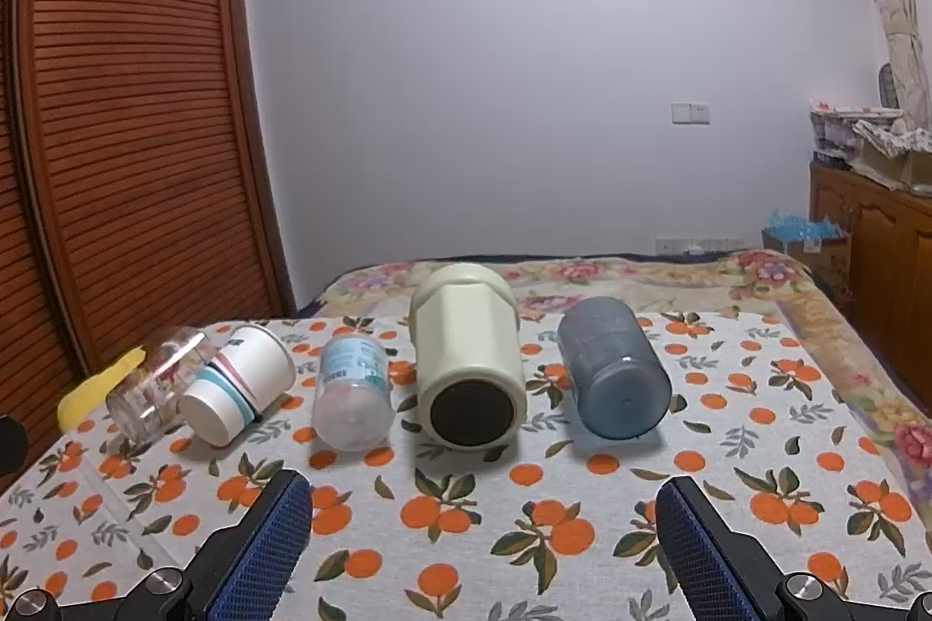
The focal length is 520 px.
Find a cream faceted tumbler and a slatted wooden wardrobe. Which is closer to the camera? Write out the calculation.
Cream faceted tumbler: pixel (462, 310), depth ≈ 35.5 cm
Slatted wooden wardrobe: pixel (113, 121), depth ≈ 77.5 cm
Comparison: 35.5 < 77.5
Answer: cream faceted tumbler
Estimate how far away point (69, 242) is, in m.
0.701
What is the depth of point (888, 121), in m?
1.463
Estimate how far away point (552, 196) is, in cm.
219.1
